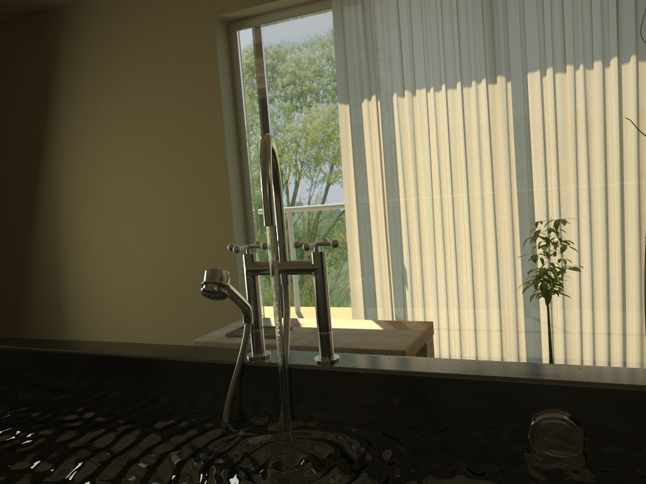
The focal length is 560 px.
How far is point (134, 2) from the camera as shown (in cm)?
396

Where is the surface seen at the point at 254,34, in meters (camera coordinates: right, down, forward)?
(-0.46, -1.35, 3.78)

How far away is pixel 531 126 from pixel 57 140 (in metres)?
3.50

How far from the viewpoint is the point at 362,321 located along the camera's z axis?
2.95 m

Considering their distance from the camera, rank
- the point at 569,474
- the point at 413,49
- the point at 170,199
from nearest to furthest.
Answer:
1. the point at 569,474
2. the point at 413,49
3. the point at 170,199

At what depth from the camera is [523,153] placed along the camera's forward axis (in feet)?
9.72

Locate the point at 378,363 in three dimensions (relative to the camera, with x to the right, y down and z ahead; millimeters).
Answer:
(109, 256, 1100)

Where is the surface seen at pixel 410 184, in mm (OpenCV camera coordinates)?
(502, -279, 3215)

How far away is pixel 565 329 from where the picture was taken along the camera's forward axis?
2.95 metres

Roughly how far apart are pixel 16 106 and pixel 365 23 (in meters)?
3.04

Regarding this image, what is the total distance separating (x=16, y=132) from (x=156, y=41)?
1.59 meters

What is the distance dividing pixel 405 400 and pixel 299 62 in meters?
3.00

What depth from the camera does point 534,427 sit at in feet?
3.10

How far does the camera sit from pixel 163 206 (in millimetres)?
4029

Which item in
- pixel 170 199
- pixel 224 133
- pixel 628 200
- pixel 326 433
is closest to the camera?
pixel 326 433

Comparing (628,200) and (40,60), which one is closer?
(628,200)

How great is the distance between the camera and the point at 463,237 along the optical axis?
123 inches

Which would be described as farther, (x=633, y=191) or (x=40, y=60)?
(x=40, y=60)

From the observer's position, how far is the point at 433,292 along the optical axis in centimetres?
324

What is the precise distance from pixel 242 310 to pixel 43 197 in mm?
3988

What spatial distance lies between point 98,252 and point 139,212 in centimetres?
53

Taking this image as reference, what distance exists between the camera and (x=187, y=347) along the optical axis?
1340 millimetres
